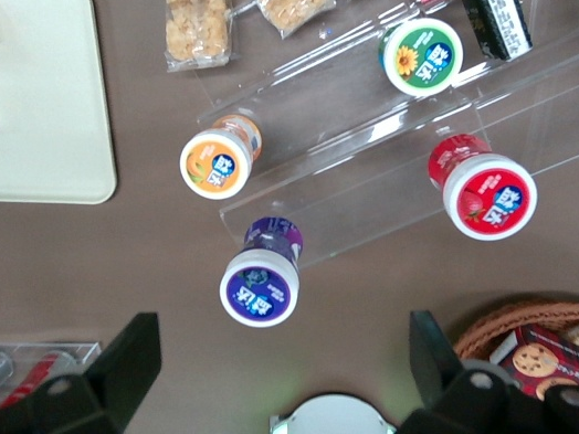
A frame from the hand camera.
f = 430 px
Which one is deeper in the image, the cream tray at column 23, row 70 or the purple-lidded canister at column 261, row 287? Reply in plain English.
Answer: The cream tray is more distant.
Is the green gum at column 421, row 56 more than 10 centimeters in width?
Answer: no
What gripper opening do I need for the purple-lidded canister at column 261, row 287 (centimeters)? Reply in plain English.
Answer: About 5.1 centimeters.
camera to the green gum at column 421, row 56 distance pls
[centimeters] Reply in plain English.
Answer: 30.2 centimeters or so.
